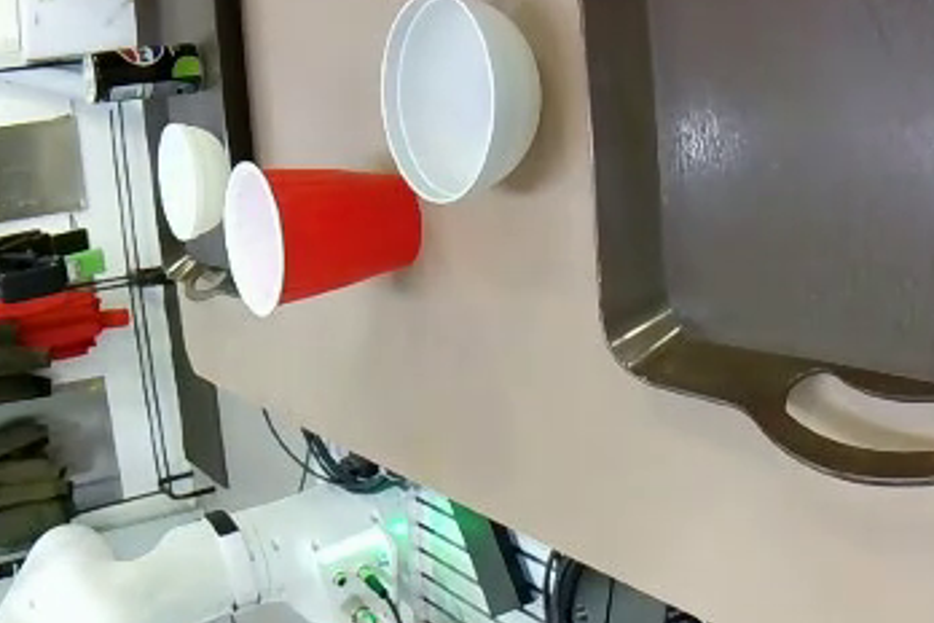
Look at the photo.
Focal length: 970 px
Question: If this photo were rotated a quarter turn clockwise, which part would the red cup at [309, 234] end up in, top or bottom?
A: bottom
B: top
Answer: B

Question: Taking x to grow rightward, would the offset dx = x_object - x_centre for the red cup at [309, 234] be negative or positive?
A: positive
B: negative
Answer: B

